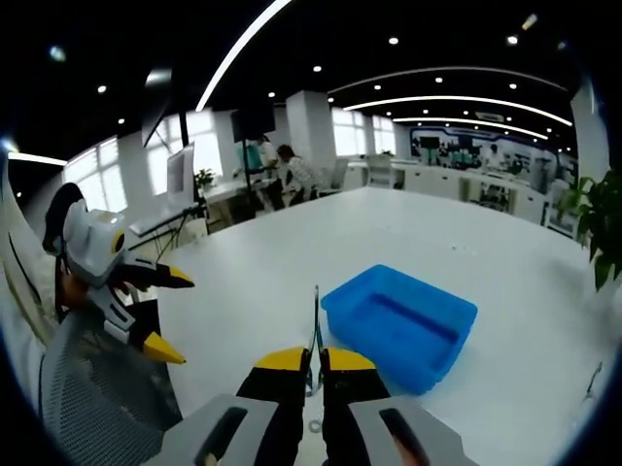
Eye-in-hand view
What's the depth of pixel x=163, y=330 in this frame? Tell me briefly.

About 265 mm.

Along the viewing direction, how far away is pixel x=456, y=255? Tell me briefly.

Somewhere near 380 mm.

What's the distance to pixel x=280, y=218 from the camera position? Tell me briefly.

About 741 mm from the camera.

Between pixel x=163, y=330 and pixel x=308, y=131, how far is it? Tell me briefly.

Looks like 4341 mm.

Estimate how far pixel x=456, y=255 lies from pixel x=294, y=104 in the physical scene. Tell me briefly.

Roughly 4587 mm.

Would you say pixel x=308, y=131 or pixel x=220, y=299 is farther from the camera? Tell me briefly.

Pixel x=308, y=131, I'd say.

